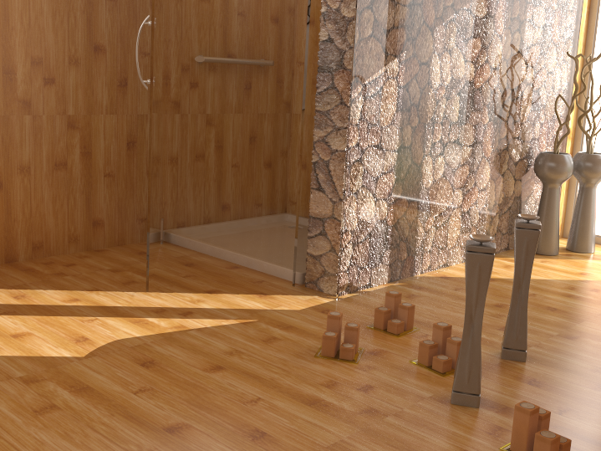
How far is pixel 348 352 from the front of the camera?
2387mm

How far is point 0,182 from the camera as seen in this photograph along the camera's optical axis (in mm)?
3160

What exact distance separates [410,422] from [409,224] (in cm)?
142

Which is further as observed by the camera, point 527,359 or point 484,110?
point 484,110

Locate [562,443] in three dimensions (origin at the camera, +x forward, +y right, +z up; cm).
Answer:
(185, 63, -53)

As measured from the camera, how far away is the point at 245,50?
4.07 m

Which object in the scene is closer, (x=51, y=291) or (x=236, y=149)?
(x=51, y=291)

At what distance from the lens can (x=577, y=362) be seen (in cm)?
251

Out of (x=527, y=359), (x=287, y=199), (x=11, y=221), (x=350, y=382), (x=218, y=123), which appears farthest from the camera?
(x=287, y=199)

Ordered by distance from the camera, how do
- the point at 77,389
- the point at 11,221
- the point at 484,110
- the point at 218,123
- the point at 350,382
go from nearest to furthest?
the point at 77,389 < the point at 350,382 < the point at 11,221 < the point at 484,110 < the point at 218,123

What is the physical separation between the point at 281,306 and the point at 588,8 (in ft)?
8.80

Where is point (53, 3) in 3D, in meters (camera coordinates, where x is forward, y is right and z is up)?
(3.19, -1.09, 0.98)

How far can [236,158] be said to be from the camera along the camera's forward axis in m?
4.16

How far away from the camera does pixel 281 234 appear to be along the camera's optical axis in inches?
161

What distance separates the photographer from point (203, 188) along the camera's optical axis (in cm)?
402

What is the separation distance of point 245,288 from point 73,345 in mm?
900

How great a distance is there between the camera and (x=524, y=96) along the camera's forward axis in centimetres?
388

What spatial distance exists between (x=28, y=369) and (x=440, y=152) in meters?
2.03

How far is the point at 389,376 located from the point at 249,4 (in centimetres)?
248

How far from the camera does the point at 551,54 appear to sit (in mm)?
4020

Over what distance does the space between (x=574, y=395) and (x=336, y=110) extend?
133 cm

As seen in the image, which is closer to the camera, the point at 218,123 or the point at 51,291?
the point at 51,291

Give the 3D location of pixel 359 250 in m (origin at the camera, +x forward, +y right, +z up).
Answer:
(3.06, 0.24, -0.10)
